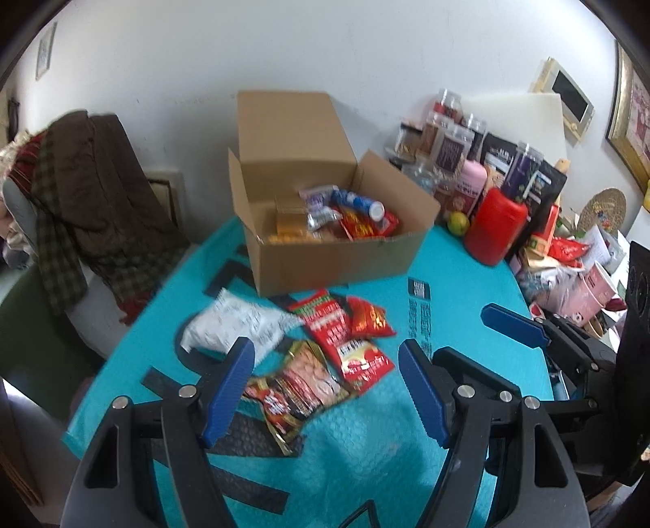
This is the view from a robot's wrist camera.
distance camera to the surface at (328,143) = 17.9 inches
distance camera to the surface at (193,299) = 10.9 inches
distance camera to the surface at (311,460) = 7.0 inches
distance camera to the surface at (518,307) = 14.7 inches
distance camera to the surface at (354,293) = 13.2 inches
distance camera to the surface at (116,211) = 20.7 inches
